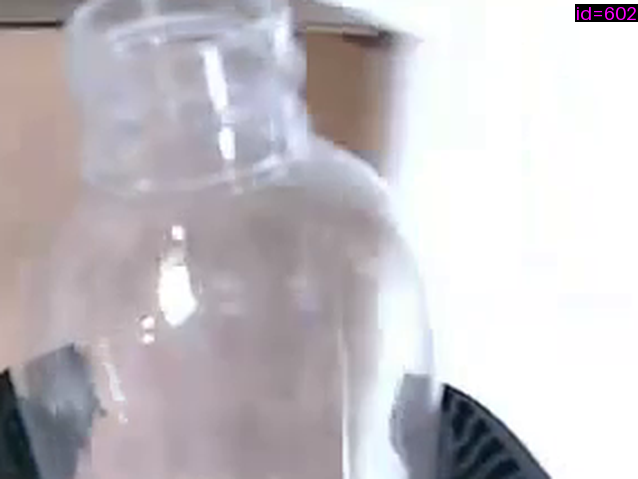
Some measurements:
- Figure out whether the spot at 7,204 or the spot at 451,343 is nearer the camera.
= spot at 7,204
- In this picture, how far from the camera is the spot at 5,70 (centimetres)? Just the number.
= 17.4
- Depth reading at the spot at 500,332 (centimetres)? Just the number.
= 23.7
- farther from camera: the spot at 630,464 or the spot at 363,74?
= spot at 630,464
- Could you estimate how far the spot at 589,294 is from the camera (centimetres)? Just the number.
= 24.3
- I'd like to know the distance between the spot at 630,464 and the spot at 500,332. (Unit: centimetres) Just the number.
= 6.4
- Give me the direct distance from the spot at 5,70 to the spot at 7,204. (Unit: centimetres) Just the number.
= 2.4
